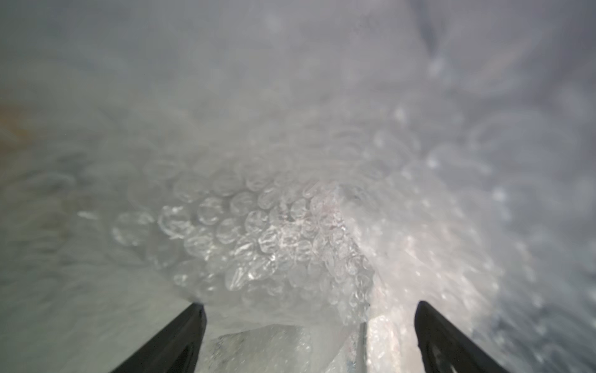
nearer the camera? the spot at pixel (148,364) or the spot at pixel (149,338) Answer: spot at pixel (148,364)
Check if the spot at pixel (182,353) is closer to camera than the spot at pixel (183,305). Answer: Yes
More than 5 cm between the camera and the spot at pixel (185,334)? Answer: Yes
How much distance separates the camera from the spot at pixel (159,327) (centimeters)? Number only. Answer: 20.0
